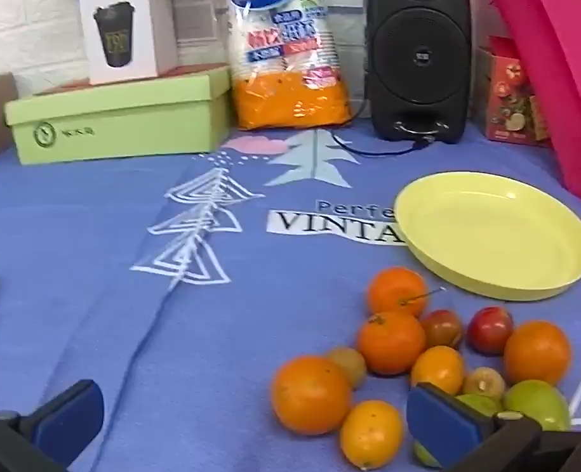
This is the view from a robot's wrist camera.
How much farther the spot at pixel (4,153) is than the green fruit seen at (538,403) from the camera: 414 mm.
Measured from the camera, the farther of the yellow plate seen at (496,240) and the blue patterned tablecloth seen at (108,297) is the yellow plate.
Relative to the camera, the spot at pixel (285,176) sits at a depth of 500 mm.
Of the spot at pixel (96,329) and the spot at pixel (202,17), the one in front from the camera's view is the spot at pixel (96,329).
The spot at pixel (269,272) lies at roughly 361 mm from the camera.
From the camera's viewpoint, the closer of the spot at pixel (520,182) and the spot at pixel (84,155) is the spot at pixel (520,182).
The real-world distance between the blue patterned tablecloth seen at (108,297) and the green fruit seen at (538,403) is approximately 291 mm.
